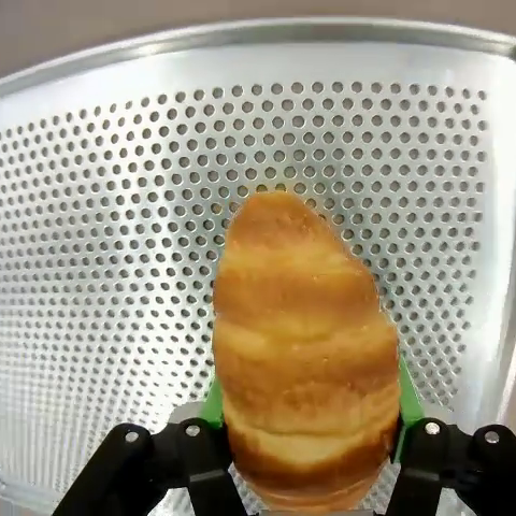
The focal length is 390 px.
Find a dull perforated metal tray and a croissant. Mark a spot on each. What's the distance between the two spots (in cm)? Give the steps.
Dull perforated metal tray: pixel (115, 156), depth ≈ 15.2 cm
Croissant: pixel (304, 341), depth ≈ 9.7 cm
Gap in the image plane ≈ 10.8 cm
Depth gap = 15.2 - 9.7 = 5.5 cm
Straight-line distance = sqrt(gap in the image plane^2 + depth gap^2) = sqrt(10.8^2 + 5.5^2) = 12.1 cm
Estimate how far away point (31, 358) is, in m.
0.184
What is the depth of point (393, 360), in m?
0.105
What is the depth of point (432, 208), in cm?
16.5
